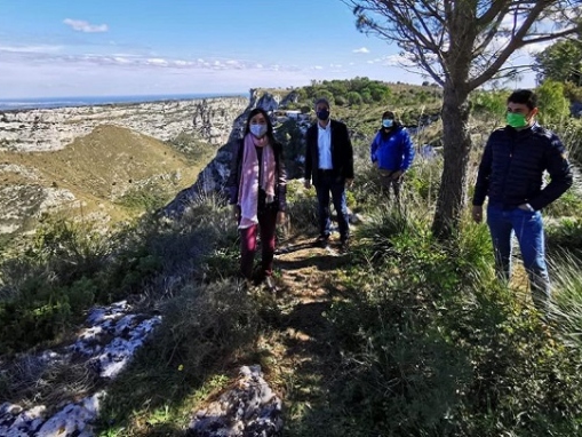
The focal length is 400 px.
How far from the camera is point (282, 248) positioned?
5.39 meters

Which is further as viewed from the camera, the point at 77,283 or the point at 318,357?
the point at 77,283

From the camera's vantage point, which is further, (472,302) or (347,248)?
(347,248)

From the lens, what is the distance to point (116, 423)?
2600 mm

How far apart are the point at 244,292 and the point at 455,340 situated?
1.88 metres

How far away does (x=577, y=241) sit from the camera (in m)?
4.21

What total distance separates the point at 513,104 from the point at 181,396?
3182 mm

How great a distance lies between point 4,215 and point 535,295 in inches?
2730

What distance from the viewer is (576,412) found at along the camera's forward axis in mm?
1705

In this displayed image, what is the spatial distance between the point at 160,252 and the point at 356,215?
118 inches

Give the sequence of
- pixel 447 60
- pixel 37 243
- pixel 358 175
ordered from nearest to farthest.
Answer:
pixel 447 60
pixel 37 243
pixel 358 175

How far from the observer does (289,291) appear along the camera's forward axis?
4.10 m

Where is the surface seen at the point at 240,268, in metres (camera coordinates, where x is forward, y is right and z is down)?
(4.06, -0.50, 0.50)

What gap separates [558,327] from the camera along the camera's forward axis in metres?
2.18

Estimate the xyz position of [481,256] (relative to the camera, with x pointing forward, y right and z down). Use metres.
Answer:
(3.67, 1.80, 0.36)

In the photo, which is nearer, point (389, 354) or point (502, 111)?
point (389, 354)

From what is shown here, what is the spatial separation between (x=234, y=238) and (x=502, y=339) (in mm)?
3674

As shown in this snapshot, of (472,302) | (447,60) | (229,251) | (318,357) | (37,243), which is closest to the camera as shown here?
(472,302)

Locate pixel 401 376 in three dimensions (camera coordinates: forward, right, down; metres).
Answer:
(2.38, 0.67, 0.96)

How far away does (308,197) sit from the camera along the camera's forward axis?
6744mm

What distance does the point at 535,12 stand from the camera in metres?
3.03

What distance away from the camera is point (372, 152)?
5893 millimetres

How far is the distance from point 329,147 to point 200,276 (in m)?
2.11
